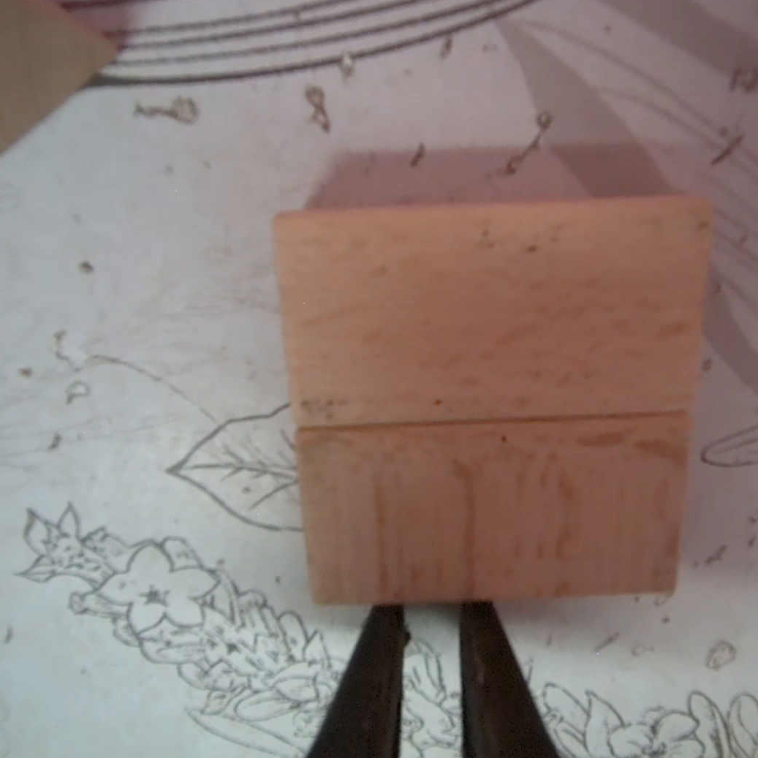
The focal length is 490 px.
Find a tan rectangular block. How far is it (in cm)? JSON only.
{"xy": [479, 511], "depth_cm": 7.7}
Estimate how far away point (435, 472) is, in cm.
7.5
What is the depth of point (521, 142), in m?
0.078
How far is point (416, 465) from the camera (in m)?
0.075
